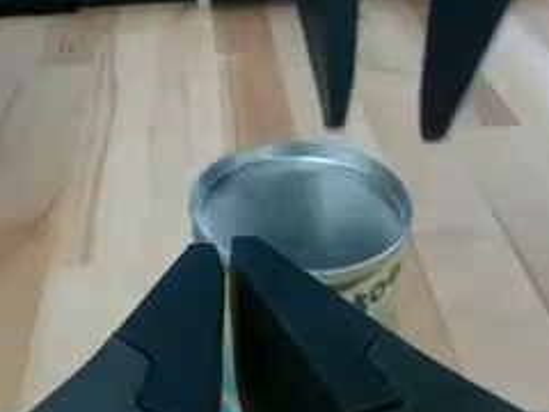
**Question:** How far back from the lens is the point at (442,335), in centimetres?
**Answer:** That's 32.9 cm.

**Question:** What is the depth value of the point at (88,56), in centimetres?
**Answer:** 52.6 cm from the camera.

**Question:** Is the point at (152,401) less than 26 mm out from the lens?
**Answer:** no

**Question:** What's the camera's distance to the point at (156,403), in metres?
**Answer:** Depth: 0.061 m.

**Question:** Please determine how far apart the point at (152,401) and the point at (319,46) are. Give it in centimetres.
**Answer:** 19.4 cm or so.

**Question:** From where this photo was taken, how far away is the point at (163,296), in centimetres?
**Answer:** That's 8.5 cm.

